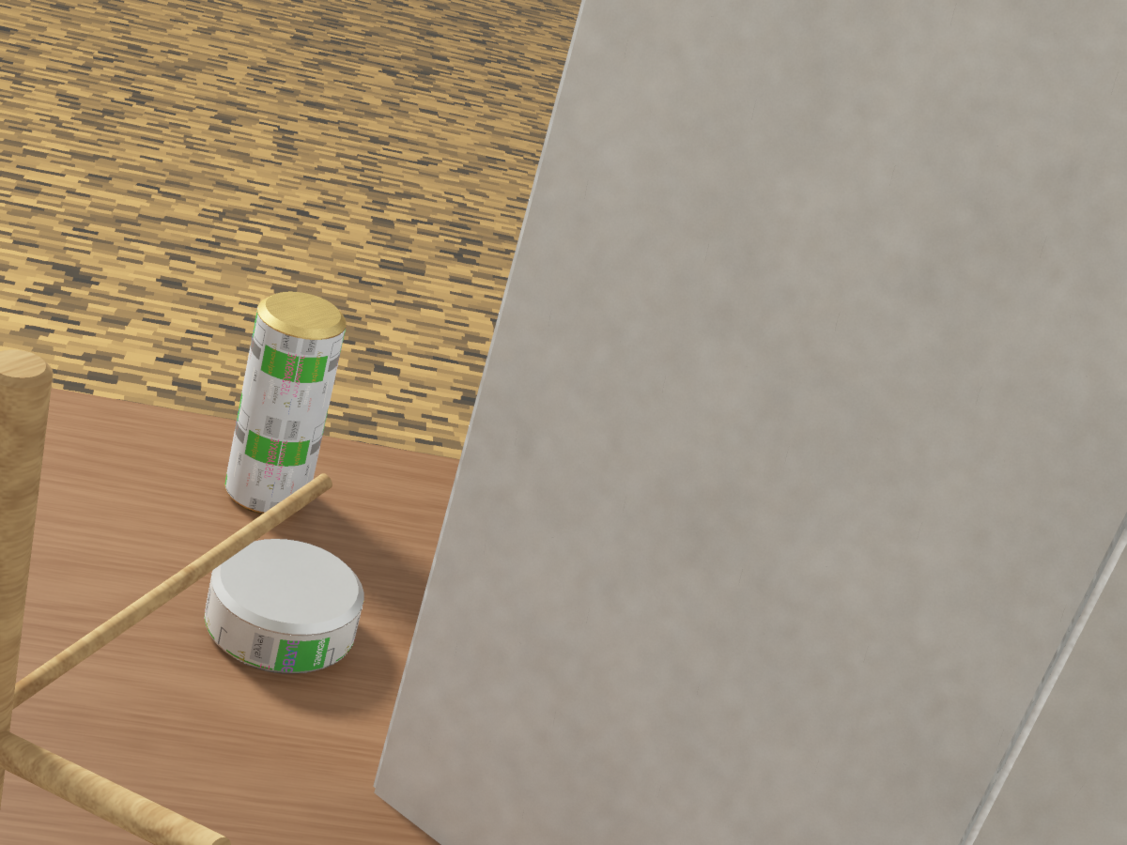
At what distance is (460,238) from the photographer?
3.547 m

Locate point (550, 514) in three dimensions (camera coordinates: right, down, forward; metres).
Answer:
(-0.006, 0.040, 0.733)

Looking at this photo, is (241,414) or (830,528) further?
(241,414)

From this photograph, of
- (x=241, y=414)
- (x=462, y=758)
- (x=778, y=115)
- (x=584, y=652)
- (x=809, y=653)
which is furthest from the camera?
(x=241, y=414)

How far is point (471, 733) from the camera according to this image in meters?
0.800

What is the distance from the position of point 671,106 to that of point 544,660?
263 millimetres

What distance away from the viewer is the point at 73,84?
3728 mm

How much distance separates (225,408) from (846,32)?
2237 mm

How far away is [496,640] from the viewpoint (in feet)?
2.538

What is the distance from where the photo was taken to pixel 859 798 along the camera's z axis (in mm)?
678

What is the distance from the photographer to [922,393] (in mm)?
613

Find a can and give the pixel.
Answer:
(284, 606)

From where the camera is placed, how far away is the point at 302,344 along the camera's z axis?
97.4 cm

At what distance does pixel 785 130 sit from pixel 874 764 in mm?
254

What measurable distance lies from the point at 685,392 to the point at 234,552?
198 mm

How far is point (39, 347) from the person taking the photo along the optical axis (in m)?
2.744

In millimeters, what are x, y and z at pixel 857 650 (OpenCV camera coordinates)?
(116, 90, 659)

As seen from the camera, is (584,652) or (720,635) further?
(584,652)
